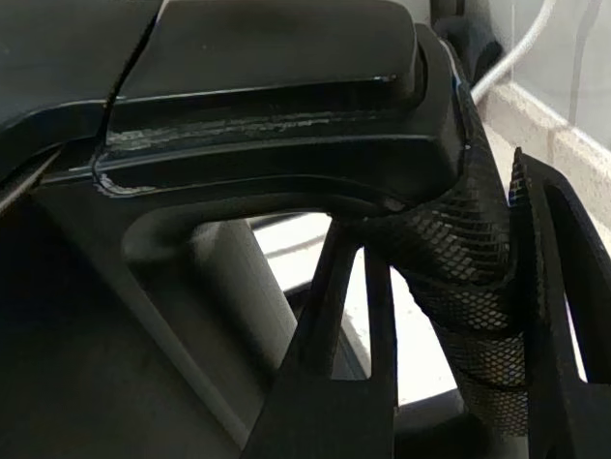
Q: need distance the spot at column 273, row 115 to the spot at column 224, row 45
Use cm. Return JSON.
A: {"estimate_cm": 1.8}
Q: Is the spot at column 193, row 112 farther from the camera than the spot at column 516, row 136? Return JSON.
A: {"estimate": false}
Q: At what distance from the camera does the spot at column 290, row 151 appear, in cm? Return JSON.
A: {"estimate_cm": 9.2}
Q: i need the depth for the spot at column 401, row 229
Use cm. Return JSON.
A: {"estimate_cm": 9.9}
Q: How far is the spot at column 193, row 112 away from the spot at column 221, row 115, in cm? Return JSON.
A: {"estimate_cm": 0.4}
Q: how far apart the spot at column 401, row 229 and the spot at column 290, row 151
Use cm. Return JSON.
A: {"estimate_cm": 2.2}
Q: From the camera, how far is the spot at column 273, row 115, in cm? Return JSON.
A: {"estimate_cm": 9.7}
